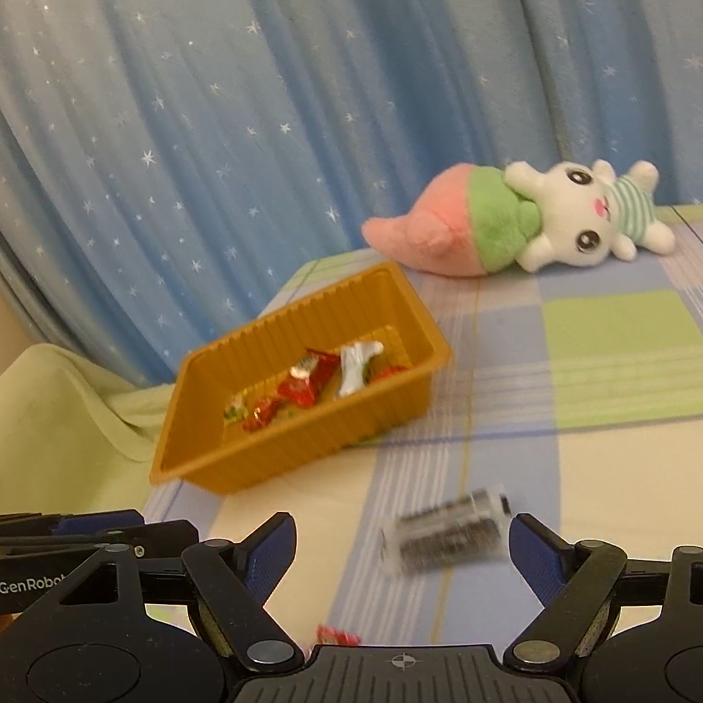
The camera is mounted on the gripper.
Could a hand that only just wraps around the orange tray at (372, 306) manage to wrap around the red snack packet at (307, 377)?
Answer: yes
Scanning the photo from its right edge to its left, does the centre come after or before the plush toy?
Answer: after
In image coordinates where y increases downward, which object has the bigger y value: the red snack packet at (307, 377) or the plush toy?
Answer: the red snack packet
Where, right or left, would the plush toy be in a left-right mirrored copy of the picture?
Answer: left
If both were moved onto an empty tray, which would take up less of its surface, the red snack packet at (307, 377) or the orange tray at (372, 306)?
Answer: the red snack packet
